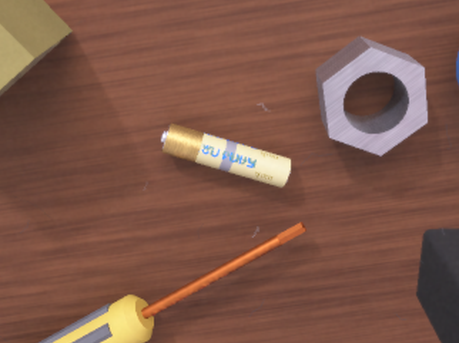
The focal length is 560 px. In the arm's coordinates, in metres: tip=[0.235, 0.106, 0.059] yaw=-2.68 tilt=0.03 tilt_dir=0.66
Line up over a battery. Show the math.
Battery: pixel (225, 155)
Spot straight below the gripper: (197, 113)
Gap right in the picture ≈ 0.010 m
Gap up in the picture ≈ -0.012 m
Picture right, in the arm's axes = (cos(yaw), sin(yaw)) = (cos(-2.68), sin(-2.68)) = (-0.895, -0.445)
Picture up, in the arm's axes = (-sin(yaw), cos(yaw)) = (0.445, -0.895)
Move = gap right × picture right + gap up × picture up = 0.010 × (-0.895, -0.445) + (-0.012) × (0.445, -0.895) = (-0.014, 0.006) m
Target = tip + move = (0.235, 0.106) + (-0.014, 0.006) = (0.221, 0.112) m
Length of the move = √((-0.014)² + 0.006²) = 0.015 m
Lined up before moving (within 0.02 m)? 0.015 < 0.02, so yes
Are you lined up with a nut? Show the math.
Nut: pixel (379, 123)
Spot straight below the gripper: (197, 113)
Gap right in the picture ≈ 0.063 m
Gap up in the picture ≈ 0.000 m
Picture right, in the arm's axes = (cos(yaw), sin(yaw)) = (cos(-2.68), sin(-2.68)) = (-0.895, -0.445)
Picture up, in the arm's axes = (-sin(yaw), cos(yaw)) = (0.445, -0.895)
Move = gap right × picture right + gap up × picture up = 0.063 × (-0.895, -0.445) + 0.000 × (0.445, -0.895) = (-0.056, -0.028) m
Target = tip + move = (0.235, 0.106) + (-0.056, -0.028) = (0.179, 0.078) m
Length of the move = √((-0.056)² + (-0.028)²) = 0.063 m
Lined up (within 0.02 m)? 0.063 ≥ 0.02, so no
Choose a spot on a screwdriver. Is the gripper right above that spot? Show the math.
Screwdriver: pixel (103, 336)
Spot straight below the gripper: (197, 113)
Gap right in the picture ≈ -0.033 m
Gap up in the picture ≈ -0.078 m
Picture right, in the arm's axes = (cos(yaw), sin(yaw)) = (cos(-2.68), sin(-2.68)) = (-0.895, -0.445)
Picture up, in the arm's axes = (-sin(yaw), cos(yaw)) = (0.445, -0.895)
Move = gap right × picture right + gap up × picture up = -0.033 × (-0.895, -0.445) + (-0.078) × (0.445, -0.895) = (-0.005, 0.084) m
Target = tip + move = (0.235, 0.106) + (-0.005, 0.084) = (0.230, 0.190) m
Length of the move = √((-0.005)² + 0.084²) = 0.084 m
Lined up (within 0.02 m)? 0.084 ≥ 0.02, so no
